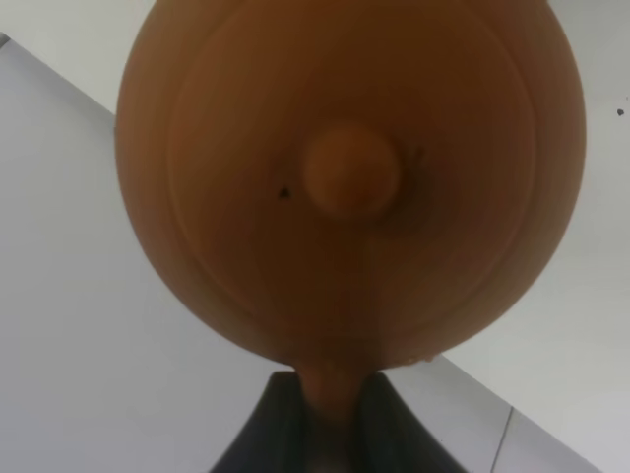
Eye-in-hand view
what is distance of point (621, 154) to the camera 0.221 meters
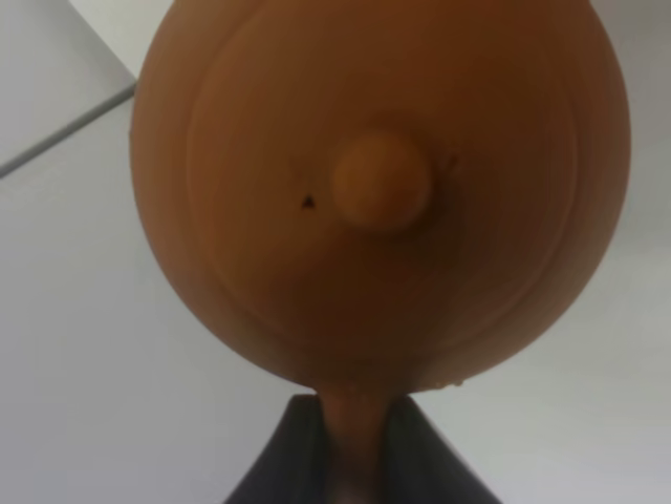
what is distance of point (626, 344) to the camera 0.226 meters
